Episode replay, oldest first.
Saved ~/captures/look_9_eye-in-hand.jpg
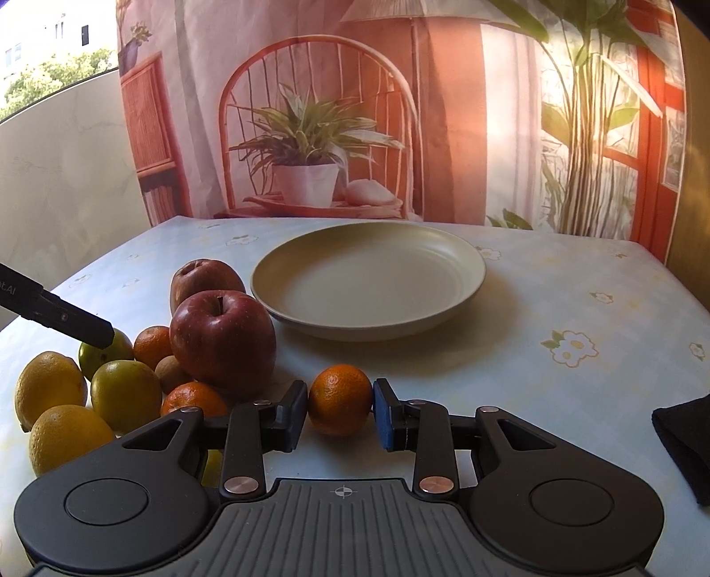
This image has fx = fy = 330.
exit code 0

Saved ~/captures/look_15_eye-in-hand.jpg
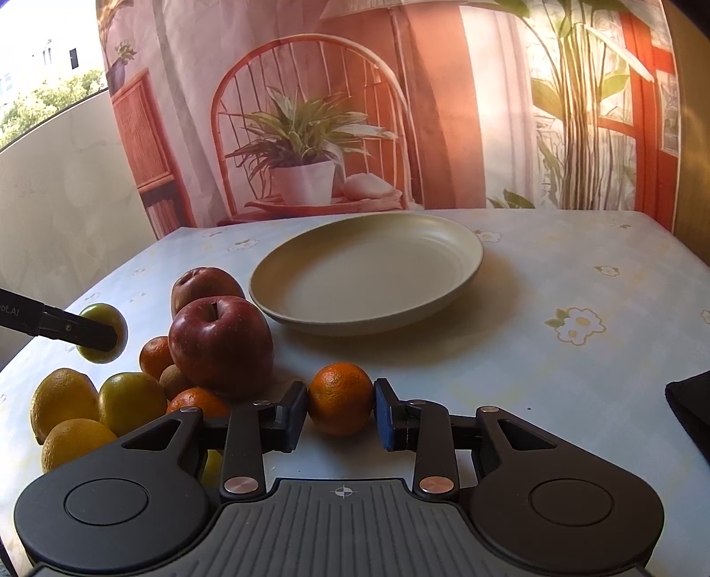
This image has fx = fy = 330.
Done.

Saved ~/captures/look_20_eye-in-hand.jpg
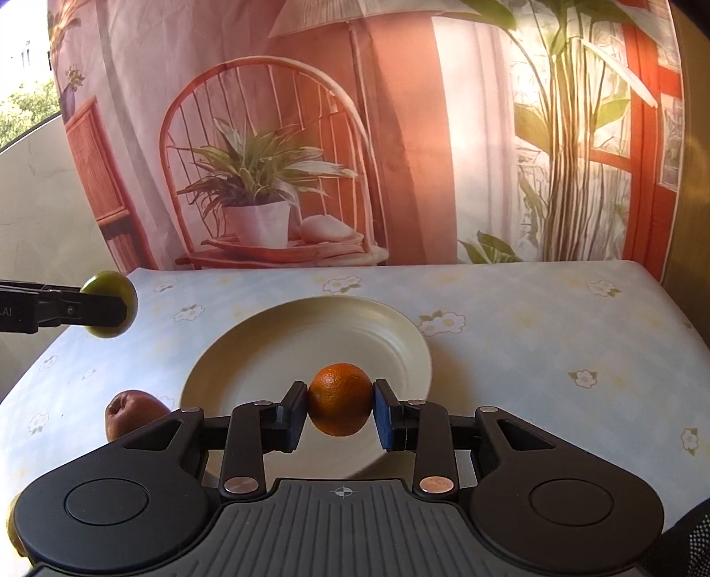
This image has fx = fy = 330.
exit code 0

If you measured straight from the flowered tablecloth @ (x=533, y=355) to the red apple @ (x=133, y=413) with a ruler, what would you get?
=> 0.307m
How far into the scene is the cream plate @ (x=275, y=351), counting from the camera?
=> 0.298m
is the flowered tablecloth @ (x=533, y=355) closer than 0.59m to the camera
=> yep
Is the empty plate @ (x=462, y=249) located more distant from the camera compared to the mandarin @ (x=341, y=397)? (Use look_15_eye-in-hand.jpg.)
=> yep
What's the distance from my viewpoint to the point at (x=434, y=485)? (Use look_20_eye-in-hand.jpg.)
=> 0.058m
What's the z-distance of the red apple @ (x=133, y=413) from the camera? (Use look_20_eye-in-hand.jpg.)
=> 0.191m
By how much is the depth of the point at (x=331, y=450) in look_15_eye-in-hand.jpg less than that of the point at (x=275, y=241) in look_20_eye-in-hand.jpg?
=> 0.402m
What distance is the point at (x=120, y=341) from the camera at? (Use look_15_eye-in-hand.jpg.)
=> 0.192m
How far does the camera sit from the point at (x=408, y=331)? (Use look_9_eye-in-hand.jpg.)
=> 0.200m
